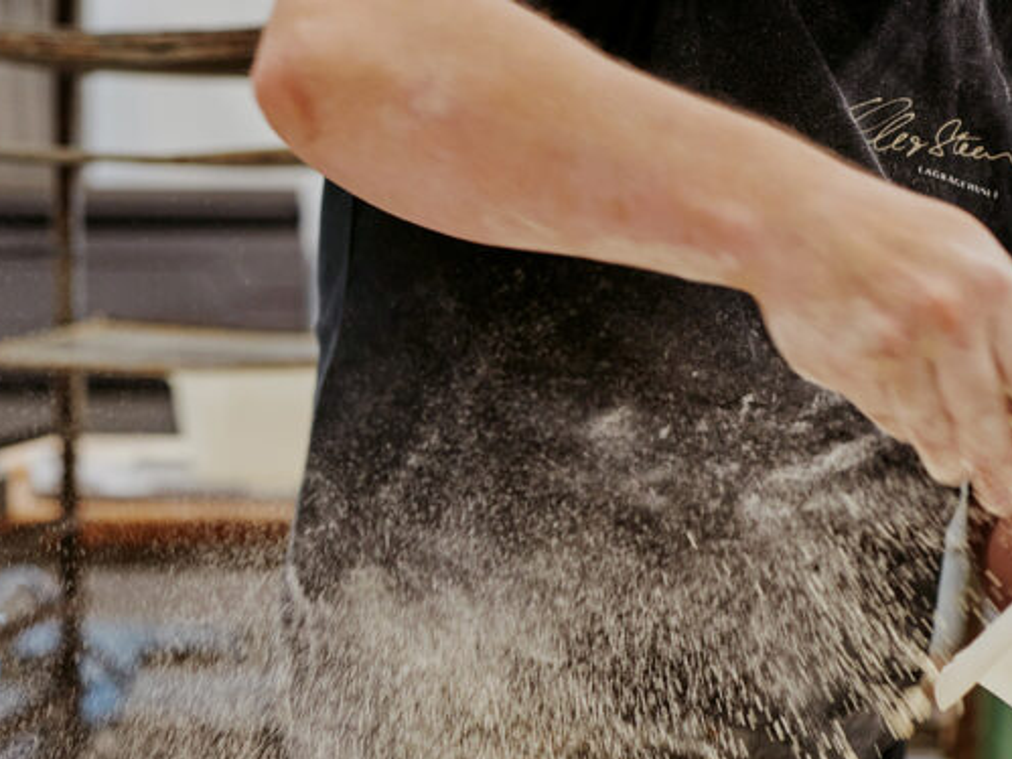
Query: What's the range from the camera to the white plastic container near (248, 427)? Tell me briefly.
Result: Looks like 9.2 feet.
